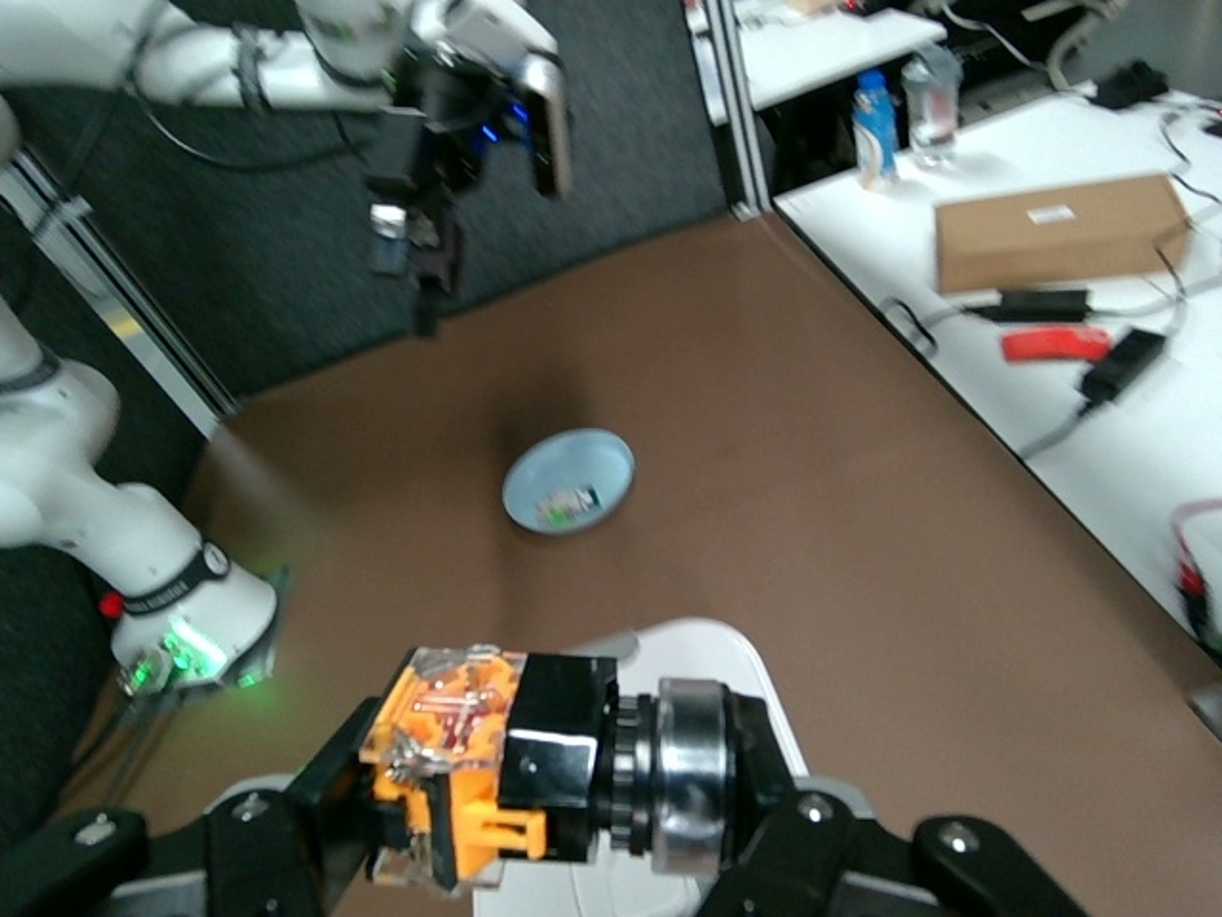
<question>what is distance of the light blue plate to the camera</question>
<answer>About 100.8 cm.</answer>
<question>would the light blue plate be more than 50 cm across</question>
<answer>No.</answer>
